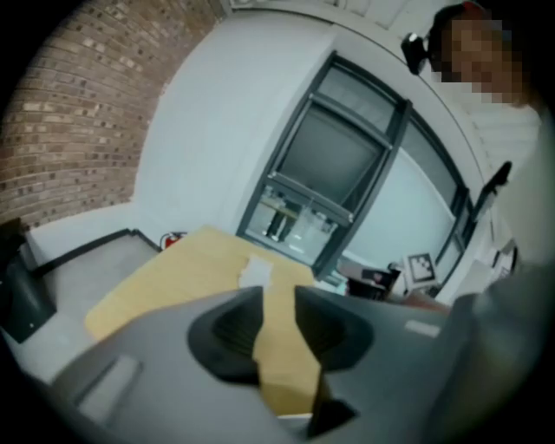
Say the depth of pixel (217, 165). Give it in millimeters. Somewhere near 792 millimeters.
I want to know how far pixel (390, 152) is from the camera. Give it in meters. 0.881 meters.
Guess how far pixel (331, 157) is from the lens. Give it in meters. Pixel (331, 157) sits about 1.122 meters away.
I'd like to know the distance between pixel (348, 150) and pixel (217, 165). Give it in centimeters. Best guess: 116.0 centimeters.
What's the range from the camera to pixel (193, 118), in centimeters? About 70.8 centimeters.
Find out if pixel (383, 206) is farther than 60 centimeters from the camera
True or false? true
